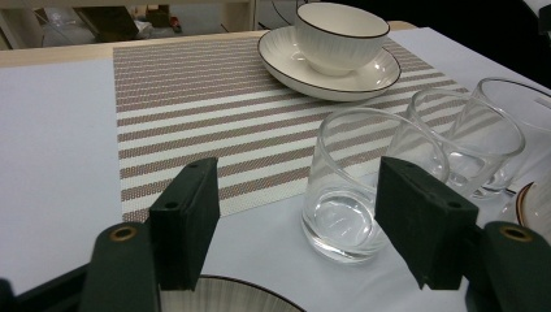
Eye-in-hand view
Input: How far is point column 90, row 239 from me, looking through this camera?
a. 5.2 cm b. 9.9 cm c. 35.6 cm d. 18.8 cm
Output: d. 18.8 cm
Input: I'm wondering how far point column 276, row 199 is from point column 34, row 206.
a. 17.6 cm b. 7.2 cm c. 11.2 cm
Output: a. 17.6 cm
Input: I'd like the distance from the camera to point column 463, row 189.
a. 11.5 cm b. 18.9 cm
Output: b. 18.9 cm
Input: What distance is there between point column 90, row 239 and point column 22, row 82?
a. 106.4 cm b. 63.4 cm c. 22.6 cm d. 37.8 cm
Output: c. 22.6 cm
